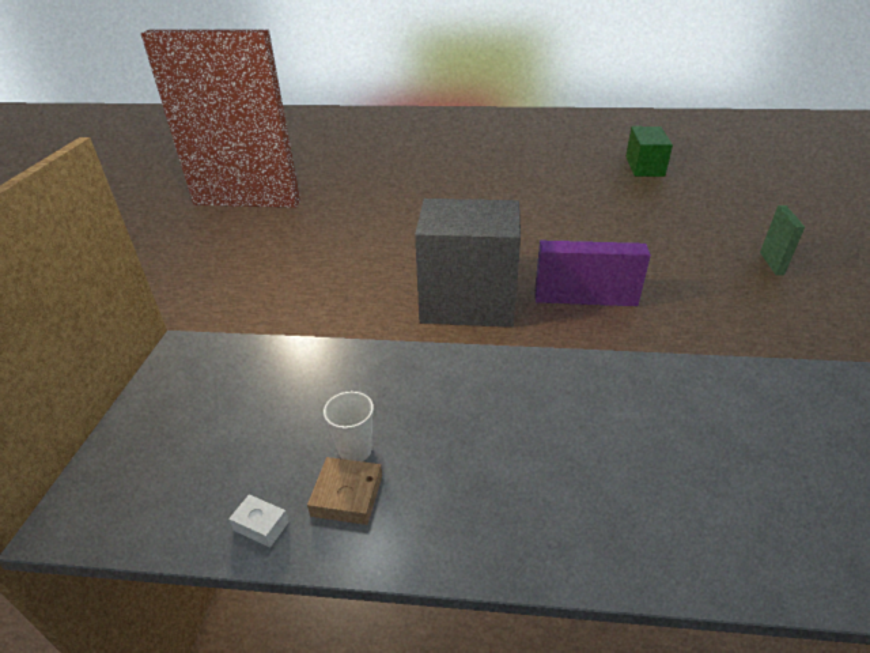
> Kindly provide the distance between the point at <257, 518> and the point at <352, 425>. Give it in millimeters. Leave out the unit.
222
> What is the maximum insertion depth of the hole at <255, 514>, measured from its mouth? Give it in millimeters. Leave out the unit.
4
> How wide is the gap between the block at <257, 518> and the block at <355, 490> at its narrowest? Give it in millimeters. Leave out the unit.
33
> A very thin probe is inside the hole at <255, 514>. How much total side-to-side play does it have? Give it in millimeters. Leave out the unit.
22
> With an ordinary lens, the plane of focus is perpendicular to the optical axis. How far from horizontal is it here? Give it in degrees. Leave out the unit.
52
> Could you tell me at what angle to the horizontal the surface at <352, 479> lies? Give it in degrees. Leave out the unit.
1
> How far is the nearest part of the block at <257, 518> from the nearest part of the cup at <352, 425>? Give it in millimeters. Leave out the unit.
134
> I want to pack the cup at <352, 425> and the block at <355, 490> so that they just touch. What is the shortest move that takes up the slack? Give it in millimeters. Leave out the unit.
13
